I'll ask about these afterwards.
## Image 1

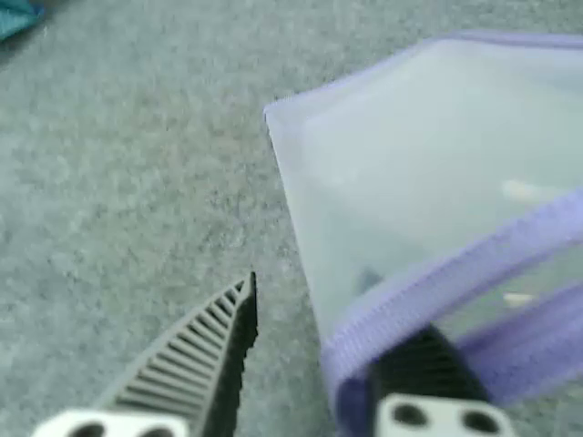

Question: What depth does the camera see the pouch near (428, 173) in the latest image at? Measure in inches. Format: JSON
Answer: {"value_in": 9.3}

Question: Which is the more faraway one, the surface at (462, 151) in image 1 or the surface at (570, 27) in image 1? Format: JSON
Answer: {"value": "surface at (570, 27) in image 1"}

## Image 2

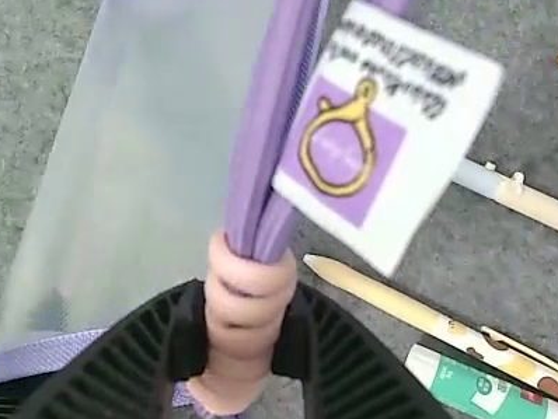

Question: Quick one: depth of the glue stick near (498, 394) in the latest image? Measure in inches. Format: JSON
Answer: {"value_in": 10.6}

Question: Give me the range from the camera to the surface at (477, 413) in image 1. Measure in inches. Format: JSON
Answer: {"value_in": 2.9}

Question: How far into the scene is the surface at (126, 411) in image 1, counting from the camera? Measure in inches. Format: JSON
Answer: {"value_in": 2.9}

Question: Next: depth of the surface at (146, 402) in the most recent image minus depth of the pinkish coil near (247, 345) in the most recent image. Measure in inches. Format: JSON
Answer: {"value_in": -0.9}

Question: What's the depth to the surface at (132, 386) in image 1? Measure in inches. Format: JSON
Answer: {"value_in": 3.2}

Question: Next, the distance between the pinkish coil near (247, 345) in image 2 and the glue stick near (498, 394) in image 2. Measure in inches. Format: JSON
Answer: {"value_in": 7.4}

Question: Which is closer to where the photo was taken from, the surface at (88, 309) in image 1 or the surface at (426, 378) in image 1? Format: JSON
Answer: {"value": "surface at (426, 378) in image 1"}

